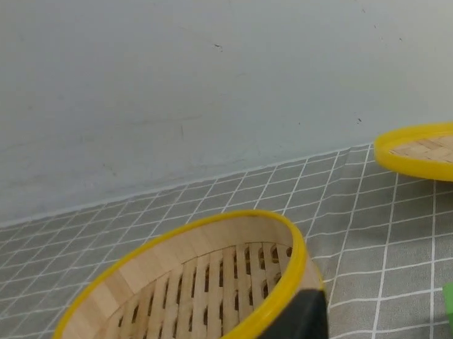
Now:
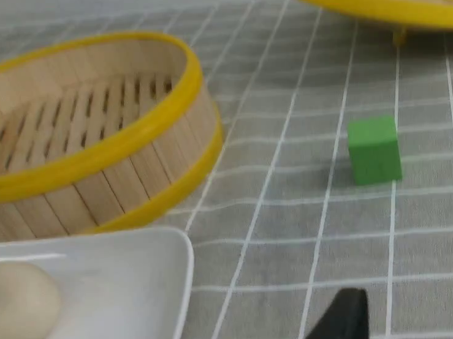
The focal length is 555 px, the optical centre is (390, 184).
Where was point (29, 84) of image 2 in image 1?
[155, 263]
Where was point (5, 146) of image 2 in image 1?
[139, 327]
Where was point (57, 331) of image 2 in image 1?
out of view
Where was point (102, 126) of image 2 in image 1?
[221, 300]
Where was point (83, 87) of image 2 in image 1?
[199, 260]
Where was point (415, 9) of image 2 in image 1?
out of view
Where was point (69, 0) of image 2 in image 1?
[180, 169]
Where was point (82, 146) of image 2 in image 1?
[205, 324]
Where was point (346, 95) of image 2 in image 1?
[434, 246]
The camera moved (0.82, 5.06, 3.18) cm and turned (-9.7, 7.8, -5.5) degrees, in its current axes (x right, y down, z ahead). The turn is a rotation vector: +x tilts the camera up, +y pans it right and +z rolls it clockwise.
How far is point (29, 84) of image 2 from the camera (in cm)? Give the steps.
Match in image 1: (155, 263)
Lens distortion: small
Corrected for the turn = (155, 263) rotated by (9.7, -7.8, 5.5) degrees = (59, 143)
Parallax in y = 143 - 84 = 59 px
Pixels from centre = 143 - 184 = -41 px
Depth = (focal length · move down - pixels from centre · move ahead) / parallax = (555 · 5.06 - (-41) · 3.18) / 59 = (2808.3 - (-130.38)) / 59 = 2938.68 / 59 = 49.8 cm
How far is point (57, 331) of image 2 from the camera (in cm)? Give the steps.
Match in image 1: out of view, so can't triangulate
Depth ≈ 32.1 cm
